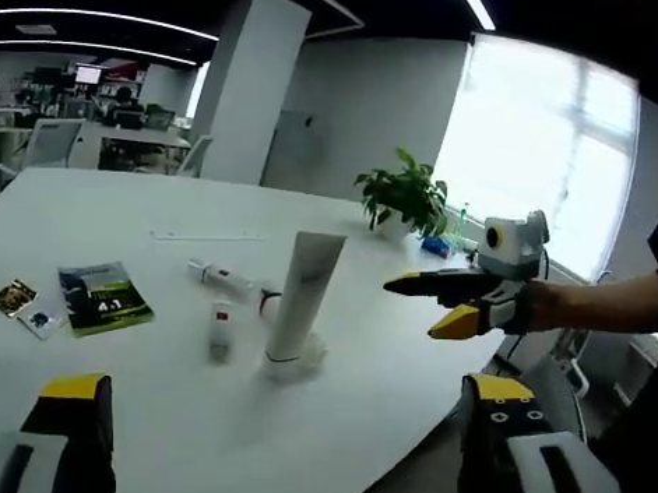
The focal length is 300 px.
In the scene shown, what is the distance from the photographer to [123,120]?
257.0cm

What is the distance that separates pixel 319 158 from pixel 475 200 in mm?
1959

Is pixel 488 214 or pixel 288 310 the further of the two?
pixel 488 214

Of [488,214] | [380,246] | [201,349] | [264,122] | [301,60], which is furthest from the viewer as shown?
[301,60]

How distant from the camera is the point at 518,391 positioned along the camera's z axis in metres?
0.090

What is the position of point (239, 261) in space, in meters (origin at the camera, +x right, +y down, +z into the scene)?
(-0.182, 0.032, 0.584)

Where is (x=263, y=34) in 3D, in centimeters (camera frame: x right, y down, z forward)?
(-60.2, -221.1, 243.9)

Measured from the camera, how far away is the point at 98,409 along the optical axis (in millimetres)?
61

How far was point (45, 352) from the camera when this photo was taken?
0.641ft

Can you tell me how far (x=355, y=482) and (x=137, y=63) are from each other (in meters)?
7.159

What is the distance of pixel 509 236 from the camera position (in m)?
0.280

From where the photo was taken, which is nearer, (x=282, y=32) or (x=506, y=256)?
(x=506, y=256)

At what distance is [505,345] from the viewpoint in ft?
6.844

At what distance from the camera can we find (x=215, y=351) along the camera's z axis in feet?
1.102

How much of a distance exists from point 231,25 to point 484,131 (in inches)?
110.62

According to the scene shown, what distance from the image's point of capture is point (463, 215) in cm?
162.7

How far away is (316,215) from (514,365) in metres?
2.169

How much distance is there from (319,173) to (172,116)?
2.057 metres

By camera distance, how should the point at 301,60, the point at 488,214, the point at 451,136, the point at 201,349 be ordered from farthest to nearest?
1. the point at 301,60
2. the point at 451,136
3. the point at 488,214
4. the point at 201,349

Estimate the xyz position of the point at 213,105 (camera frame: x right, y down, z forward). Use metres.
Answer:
(-1.144, -1.453, 2.605)

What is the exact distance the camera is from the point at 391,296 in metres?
0.689

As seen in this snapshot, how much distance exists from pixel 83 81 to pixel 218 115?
3.211 meters
